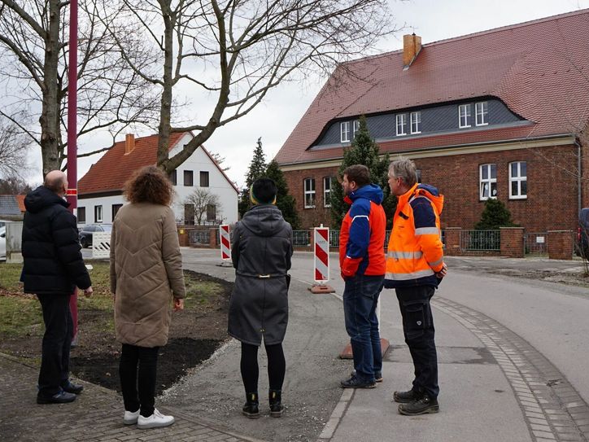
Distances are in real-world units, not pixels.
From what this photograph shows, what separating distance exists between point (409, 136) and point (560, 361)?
3166 centimetres

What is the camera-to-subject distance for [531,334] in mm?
9416

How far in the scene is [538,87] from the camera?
3456cm

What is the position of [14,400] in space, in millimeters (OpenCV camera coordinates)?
(-2338, 1500, 5608)

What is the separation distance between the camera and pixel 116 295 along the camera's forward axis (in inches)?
203

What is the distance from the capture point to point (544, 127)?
32.5 meters

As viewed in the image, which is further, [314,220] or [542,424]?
[314,220]

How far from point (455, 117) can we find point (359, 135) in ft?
22.8

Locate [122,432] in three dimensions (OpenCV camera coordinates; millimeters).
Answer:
(-1246, 1531, 4883)

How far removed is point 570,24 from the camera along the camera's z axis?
121 feet

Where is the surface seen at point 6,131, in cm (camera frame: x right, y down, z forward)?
(-883, -275, 2065)

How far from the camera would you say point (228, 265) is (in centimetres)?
2226

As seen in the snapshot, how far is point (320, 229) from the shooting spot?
14.1m

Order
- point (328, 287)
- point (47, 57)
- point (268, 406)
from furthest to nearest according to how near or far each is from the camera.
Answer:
1. point (328, 287)
2. point (47, 57)
3. point (268, 406)

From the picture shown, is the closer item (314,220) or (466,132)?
(466,132)

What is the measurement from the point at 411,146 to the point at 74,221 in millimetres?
33225

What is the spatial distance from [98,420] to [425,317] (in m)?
2.70

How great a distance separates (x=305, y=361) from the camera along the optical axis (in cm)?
763

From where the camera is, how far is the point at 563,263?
75.2 ft

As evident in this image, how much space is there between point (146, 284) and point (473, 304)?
899 cm

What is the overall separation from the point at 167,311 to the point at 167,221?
2.24 ft

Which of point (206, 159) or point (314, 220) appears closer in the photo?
point (314, 220)

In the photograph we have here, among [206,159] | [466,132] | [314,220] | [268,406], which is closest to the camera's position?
[268,406]
